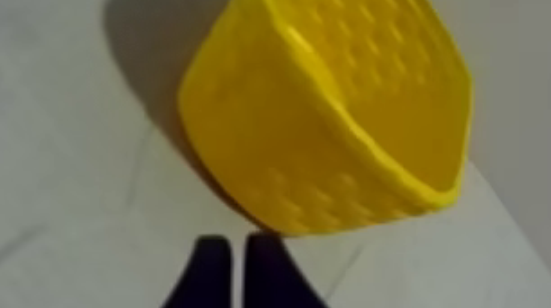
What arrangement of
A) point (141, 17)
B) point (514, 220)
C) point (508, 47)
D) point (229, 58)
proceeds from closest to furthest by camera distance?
point (229, 58) < point (141, 17) < point (508, 47) < point (514, 220)

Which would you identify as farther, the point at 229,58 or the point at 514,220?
the point at 514,220

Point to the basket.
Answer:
(337,78)

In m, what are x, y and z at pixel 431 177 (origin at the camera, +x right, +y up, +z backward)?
(0.103, -0.016, -0.456)

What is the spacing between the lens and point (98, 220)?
36.4cm

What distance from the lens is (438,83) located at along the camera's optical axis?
56.2 centimetres

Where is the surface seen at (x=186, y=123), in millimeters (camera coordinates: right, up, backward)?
(-56, 19, -439)

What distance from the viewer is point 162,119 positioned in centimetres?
44.0

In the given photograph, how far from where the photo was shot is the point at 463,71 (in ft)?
1.820

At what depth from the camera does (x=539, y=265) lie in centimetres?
81.2

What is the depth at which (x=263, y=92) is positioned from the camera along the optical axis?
383 millimetres

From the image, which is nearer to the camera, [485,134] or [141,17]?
[141,17]

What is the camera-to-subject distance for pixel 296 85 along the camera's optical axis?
1.207 ft

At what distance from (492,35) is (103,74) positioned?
1.473ft

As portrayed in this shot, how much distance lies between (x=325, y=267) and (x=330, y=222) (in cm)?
7.2

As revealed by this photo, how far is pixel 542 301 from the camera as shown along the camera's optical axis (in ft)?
2.549

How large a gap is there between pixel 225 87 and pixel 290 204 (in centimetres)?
8.3

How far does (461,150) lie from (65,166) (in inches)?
10.33
